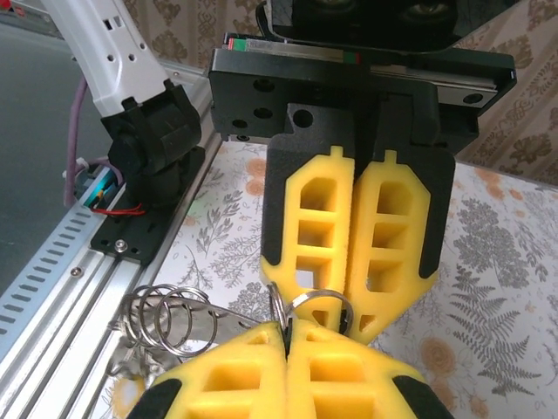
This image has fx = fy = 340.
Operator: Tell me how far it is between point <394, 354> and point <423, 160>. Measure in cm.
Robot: About 32.0 cm.
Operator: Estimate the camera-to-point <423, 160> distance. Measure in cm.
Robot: About 10.3 cm.
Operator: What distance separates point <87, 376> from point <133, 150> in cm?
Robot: About 21.0 cm.
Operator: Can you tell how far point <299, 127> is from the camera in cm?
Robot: About 10.2 cm.
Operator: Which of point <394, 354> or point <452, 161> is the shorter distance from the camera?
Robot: Point <452, 161>.
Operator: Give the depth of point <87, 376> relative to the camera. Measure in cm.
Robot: About 30.3 cm.
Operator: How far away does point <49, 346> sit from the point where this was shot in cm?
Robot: About 31.3 cm.
